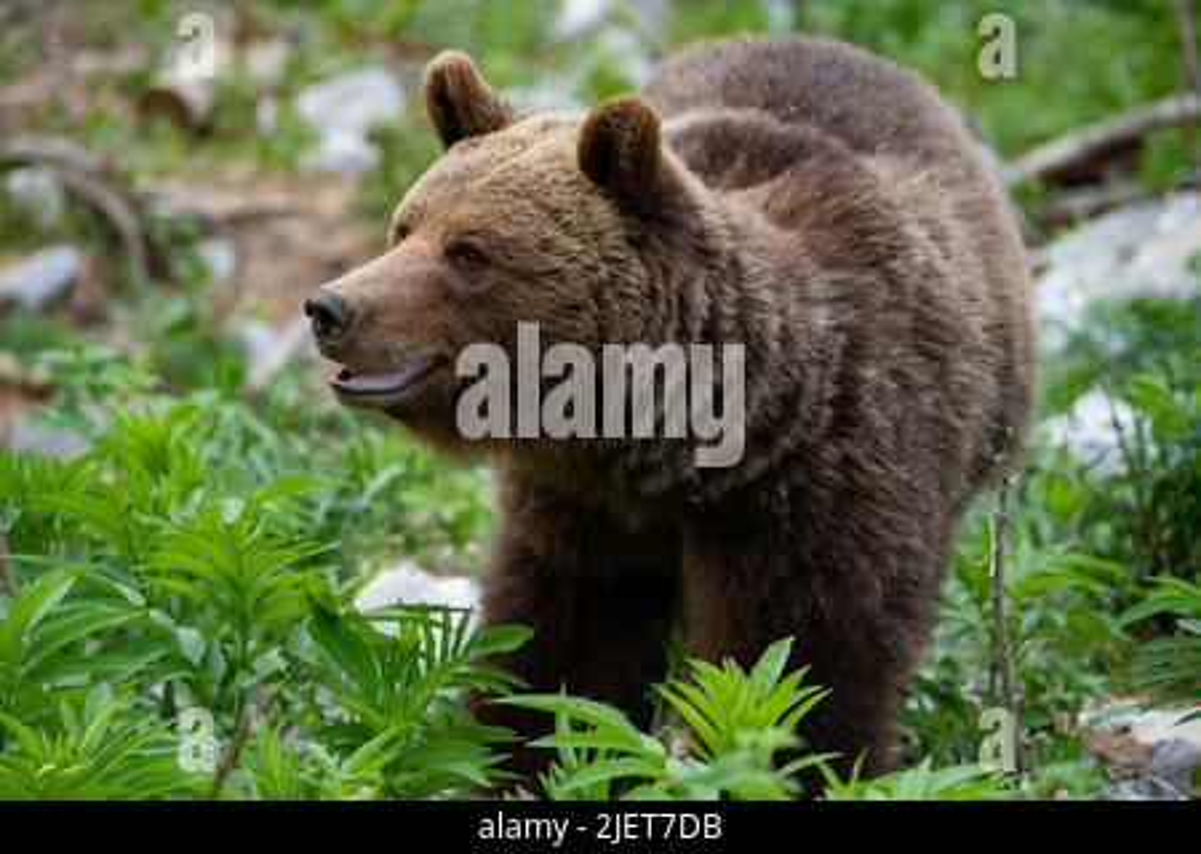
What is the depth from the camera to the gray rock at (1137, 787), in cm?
482.0
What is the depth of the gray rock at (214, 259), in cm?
1109.4
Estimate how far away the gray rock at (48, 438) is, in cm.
834.4
